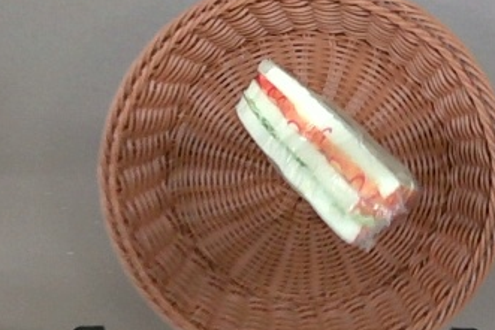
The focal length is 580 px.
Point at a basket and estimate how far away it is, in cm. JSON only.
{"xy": [172, 233], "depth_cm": 45.8}
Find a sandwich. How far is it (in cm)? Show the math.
Location: (325, 154)
Edges: (290, 184), (347, 119)
Size in the image = √((347 - 290)² + (184 - 119)²) = 86 px
Real size ≈ 5.5 cm
Distance from the camera = focal length × real size / size in the image = 580 × 5.5 / 86 = 37.1 cm
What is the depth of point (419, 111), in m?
0.438
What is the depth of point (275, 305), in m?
0.471
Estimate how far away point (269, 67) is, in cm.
40.7
